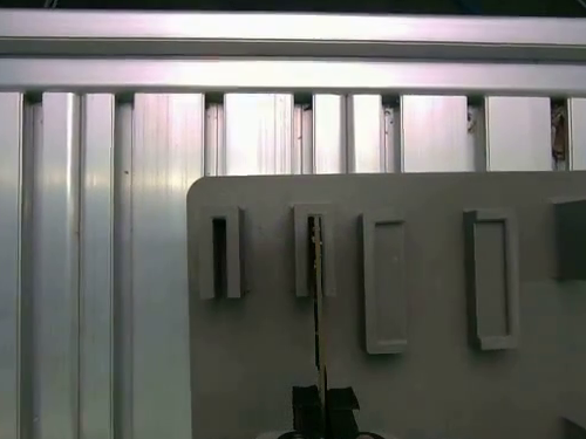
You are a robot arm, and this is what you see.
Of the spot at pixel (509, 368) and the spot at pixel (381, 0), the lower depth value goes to the spot at pixel (509, 368).
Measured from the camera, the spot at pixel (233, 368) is 196 millimetres away.
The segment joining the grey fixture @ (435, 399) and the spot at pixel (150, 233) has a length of 144 millimetres.
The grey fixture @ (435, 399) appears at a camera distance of 198 millimetres.
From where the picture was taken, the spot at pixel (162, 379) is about 201 millimetres away.
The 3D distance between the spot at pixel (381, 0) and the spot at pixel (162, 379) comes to 1079 millimetres.
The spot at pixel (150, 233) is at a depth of 205 millimetres.
